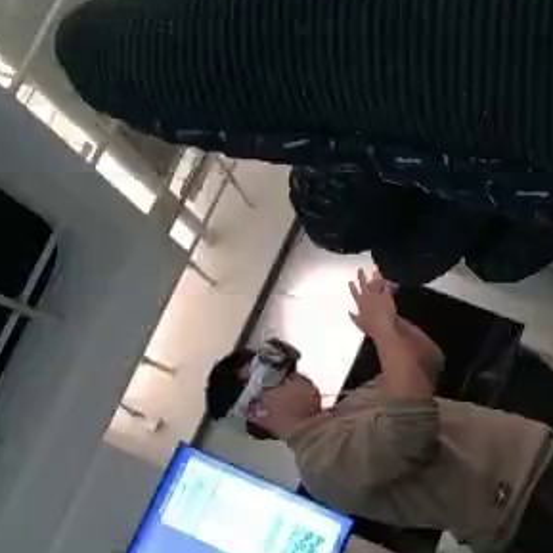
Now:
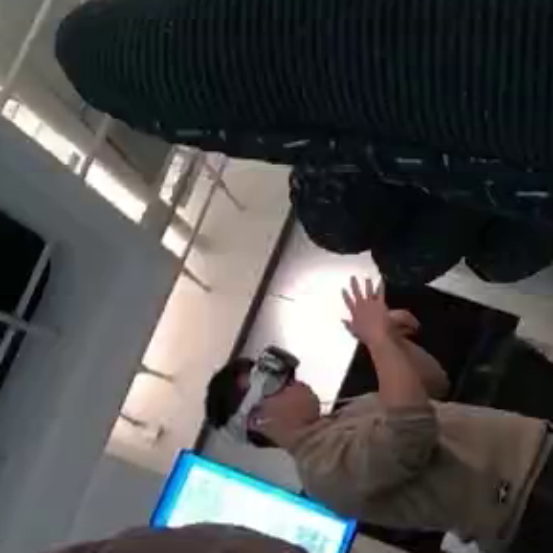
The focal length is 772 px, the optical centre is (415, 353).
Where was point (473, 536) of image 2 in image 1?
[470, 538]
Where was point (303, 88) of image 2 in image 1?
on the gripper
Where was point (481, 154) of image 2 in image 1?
on the gripper
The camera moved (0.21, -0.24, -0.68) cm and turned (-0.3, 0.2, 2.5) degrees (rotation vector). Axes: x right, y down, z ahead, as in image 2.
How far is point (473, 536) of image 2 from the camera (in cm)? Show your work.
In image 1: (470, 538)
Lens distortion: small
With the camera's turn undone = (470, 538) rotated by (0.3, -0.2, -2.5) degrees = (475, 531)
Disparity in y = 531 - 536 = -5 px, too small to triangulate
Estimated depth ≈ 137.7 cm
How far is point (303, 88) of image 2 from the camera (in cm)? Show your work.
In image 1: it moves with the camera, so can't triangulate
Estimated depth ≈ 8.2 cm
